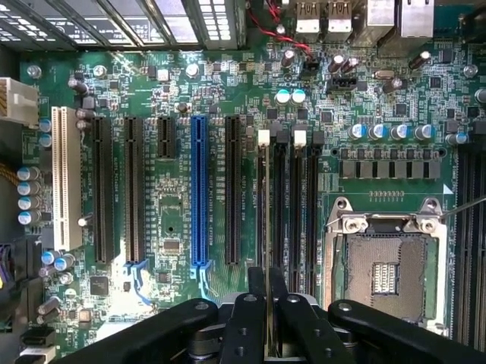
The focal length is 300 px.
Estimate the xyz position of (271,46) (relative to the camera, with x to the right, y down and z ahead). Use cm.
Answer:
(1.8, -8.6, 18.4)

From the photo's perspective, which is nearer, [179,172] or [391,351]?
[391,351]

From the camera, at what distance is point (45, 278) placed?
0.630 feet

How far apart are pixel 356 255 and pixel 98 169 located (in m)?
0.169

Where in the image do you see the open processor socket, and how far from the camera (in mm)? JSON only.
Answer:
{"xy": [383, 264], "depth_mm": 186}

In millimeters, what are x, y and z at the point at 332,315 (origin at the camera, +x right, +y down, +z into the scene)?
(30, 44, 100)

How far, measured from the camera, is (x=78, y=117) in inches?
7.01

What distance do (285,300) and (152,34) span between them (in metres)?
0.162

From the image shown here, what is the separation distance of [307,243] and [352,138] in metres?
0.071

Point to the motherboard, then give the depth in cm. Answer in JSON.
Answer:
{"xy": [175, 206], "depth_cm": 19.0}

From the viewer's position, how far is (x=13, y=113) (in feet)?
0.553

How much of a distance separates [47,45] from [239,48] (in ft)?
0.383

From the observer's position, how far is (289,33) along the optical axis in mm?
178

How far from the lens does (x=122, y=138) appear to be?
0.189m

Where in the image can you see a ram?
(267,221)

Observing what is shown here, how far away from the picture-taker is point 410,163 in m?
0.179

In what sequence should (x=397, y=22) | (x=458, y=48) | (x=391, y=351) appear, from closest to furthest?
(x=391, y=351)
(x=397, y=22)
(x=458, y=48)

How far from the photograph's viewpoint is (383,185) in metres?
0.186

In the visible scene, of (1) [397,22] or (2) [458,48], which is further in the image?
(2) [458,48]

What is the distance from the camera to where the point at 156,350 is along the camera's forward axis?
8.3 cm
